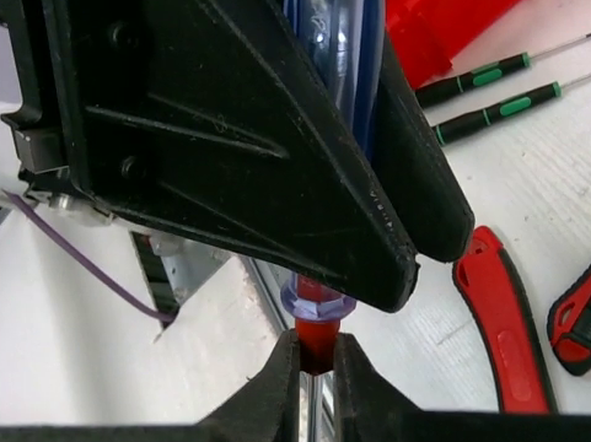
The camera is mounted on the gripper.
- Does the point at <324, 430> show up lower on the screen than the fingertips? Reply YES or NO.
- YES
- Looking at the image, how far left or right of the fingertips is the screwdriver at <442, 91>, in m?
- 0.098 metres to the right
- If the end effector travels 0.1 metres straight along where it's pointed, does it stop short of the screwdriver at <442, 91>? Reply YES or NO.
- YES
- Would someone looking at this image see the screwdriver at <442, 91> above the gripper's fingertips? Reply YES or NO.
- YES
